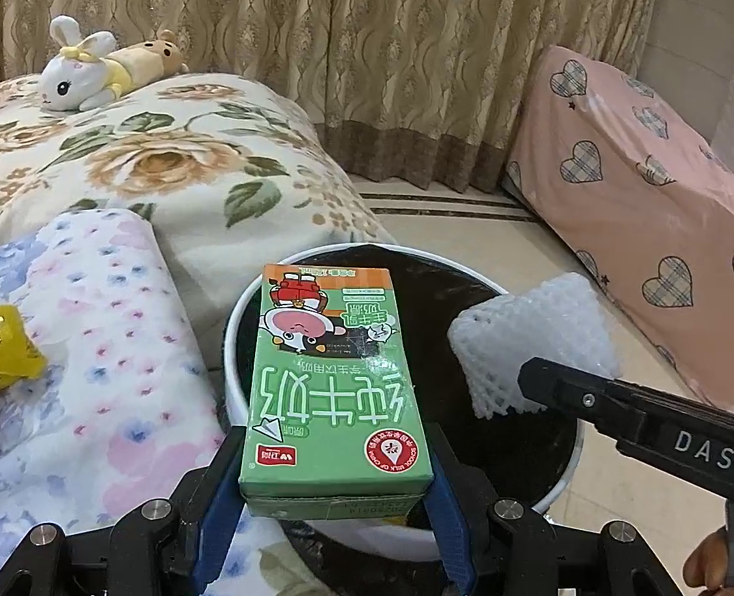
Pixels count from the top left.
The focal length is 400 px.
- How far from the pastel pillow at column 44, row 424 is the floral quilt at column 168, row 165? Roughly is fine. Tell me briefly.
- Straight line: 31 cm.
- Please tell me whether the floral quilt at column 168, row 165 or the green milk carton at column 331, row 384 is farther from the camera. Answer in a sentence.
- The floral quilt, it's more distant.
- How far off is the pastel pillow at column 44, row 424 from whoever took this picture? Roughly is fine. Tell me briefly.
- Maybe 16 cm.
